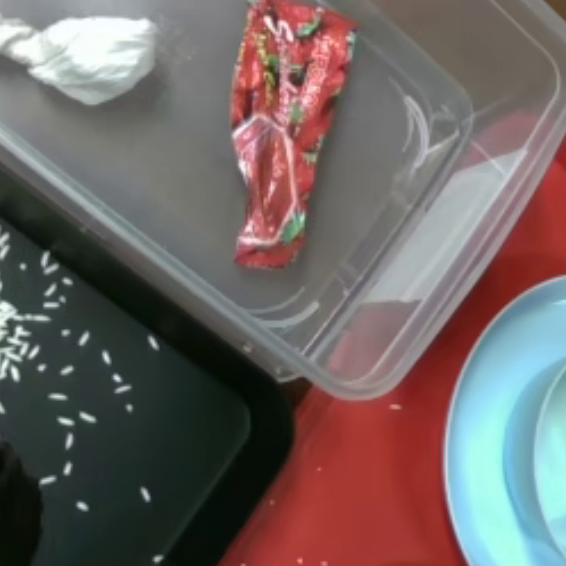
<question>In terms of width, is the red wrapper at (294,51) smaller than 7 cm? Return a boolean.</question>
<answer>true</answer>
<question>Given that the black tray at (198,446) won't move, must the red tray at (346,558) go left or right to reach it?</question>
<answer>left</answer>
<question>To drag the black tray at (198,446) across to the red wrapper at (294,51), does it go up or down in the image?</question>
<answer>up</answer>
<question>Someone wants to drag the red wrapper at (294,51) to the black tray at (198,446). Do they drag it right or left in the picture?</question>
<answer>left</answer>
